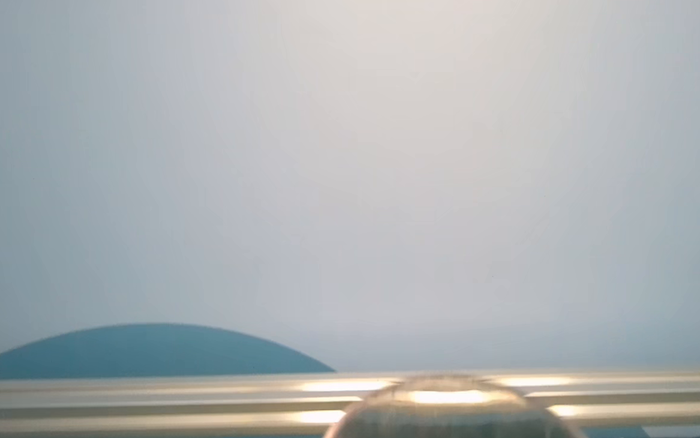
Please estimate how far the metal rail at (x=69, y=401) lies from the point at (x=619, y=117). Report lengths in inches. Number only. 16.6
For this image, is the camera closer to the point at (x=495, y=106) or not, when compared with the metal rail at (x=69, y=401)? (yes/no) Yes.
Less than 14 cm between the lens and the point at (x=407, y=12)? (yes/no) No.
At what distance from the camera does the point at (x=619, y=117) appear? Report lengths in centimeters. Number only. 25.3
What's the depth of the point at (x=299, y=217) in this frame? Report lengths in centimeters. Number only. 28.4
